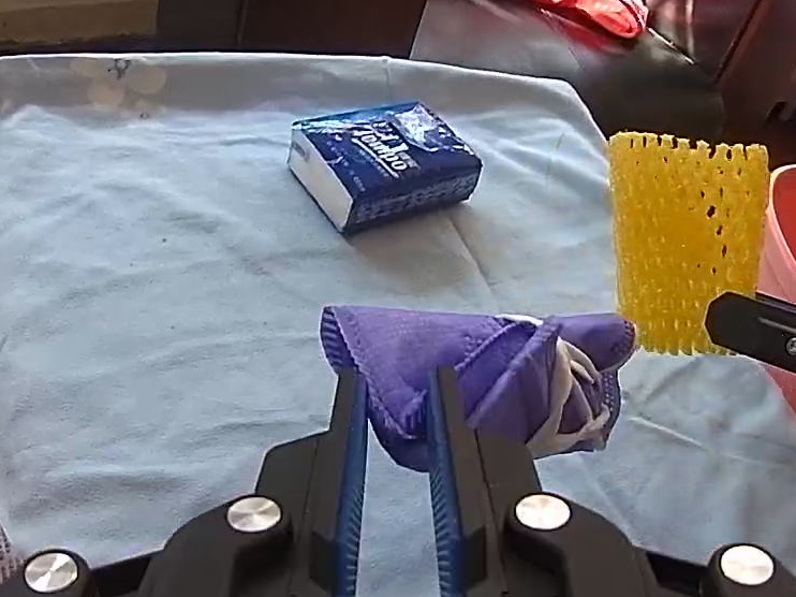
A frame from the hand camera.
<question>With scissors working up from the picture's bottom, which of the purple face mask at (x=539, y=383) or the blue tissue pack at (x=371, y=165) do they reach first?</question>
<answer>The purple face mask</answer>
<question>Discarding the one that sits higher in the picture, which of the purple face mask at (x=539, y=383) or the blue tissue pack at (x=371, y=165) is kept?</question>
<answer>The purple face mask</answer>
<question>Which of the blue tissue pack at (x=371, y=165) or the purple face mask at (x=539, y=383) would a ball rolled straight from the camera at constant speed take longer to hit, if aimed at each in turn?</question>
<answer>The blue tissue pack</answer>
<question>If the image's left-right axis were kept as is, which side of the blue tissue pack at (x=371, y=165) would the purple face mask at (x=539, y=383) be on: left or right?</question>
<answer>Right</answer>
